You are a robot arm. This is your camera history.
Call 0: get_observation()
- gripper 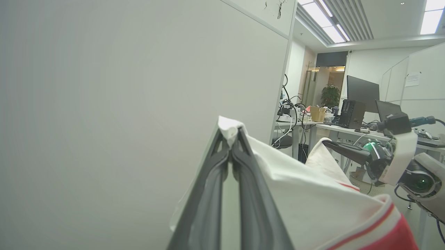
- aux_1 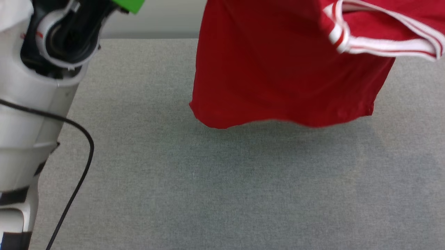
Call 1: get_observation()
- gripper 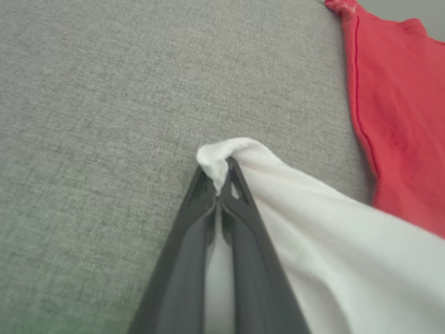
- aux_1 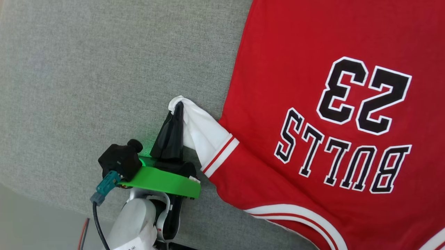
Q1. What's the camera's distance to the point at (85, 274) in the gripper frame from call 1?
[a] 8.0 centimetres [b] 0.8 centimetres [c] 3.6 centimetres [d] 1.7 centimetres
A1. a

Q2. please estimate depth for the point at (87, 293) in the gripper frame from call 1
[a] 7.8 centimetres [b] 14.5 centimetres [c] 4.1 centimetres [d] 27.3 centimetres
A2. a

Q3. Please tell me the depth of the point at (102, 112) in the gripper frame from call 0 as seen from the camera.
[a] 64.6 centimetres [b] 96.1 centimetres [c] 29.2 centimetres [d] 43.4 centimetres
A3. d

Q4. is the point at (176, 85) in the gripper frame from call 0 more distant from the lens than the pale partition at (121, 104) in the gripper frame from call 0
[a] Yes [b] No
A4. a

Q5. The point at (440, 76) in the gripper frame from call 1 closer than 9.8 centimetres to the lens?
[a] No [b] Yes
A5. a

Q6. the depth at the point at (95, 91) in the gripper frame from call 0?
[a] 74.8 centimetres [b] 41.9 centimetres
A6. b

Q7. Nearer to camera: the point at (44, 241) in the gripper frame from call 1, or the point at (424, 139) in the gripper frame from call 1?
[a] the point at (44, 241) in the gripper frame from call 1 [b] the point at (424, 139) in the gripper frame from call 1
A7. a

